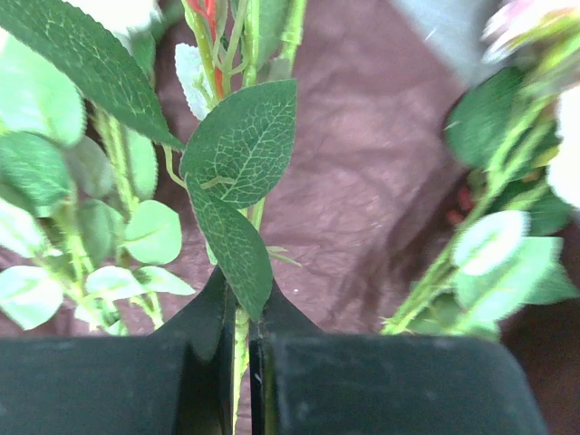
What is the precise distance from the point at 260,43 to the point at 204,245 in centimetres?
12.4

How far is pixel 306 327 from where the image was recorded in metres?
0.085

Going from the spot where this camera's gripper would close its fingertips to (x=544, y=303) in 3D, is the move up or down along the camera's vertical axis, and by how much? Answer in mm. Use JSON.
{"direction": "down", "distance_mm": 27}

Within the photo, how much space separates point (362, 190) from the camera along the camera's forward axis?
25.1 centimetres

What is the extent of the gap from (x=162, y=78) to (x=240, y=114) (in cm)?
12.8

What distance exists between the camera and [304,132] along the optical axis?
0.783ft

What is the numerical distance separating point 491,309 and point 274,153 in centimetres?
16.8

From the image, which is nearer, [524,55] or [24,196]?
[24,196]

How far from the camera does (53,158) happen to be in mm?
180

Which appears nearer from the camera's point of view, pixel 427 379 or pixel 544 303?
pixel 427 379

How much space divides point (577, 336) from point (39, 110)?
0.282 metres

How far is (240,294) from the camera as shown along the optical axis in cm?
10.1

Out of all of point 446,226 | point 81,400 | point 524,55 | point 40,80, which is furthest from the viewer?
point 446,226

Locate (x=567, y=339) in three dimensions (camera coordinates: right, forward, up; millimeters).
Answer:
(138, 208, -61)

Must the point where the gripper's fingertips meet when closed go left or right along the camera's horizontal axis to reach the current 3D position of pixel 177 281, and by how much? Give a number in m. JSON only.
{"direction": "left", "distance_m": 0.045}

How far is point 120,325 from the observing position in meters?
0.226

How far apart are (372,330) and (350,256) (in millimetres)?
56

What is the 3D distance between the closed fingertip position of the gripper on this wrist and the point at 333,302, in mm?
132

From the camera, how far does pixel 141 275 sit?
0.212m

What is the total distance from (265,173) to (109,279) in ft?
0.424

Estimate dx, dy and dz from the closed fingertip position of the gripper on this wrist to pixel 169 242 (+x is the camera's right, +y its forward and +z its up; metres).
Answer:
(-0.048, 0.063, 0.006)

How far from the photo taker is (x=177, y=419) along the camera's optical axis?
33 mm

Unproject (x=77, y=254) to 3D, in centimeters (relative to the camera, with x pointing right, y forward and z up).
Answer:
(-11.3, 19.8, -2.0)

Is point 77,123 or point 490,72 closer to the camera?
point 77,123

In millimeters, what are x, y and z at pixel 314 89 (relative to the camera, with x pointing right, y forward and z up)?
(14, 233, 75)

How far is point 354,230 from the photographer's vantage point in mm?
256

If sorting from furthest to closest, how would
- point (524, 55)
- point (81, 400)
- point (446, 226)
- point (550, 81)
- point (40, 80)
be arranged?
point (446, 226) > point (524, 55) > point (550, 81) > point (40, 80) > point (81, 400)
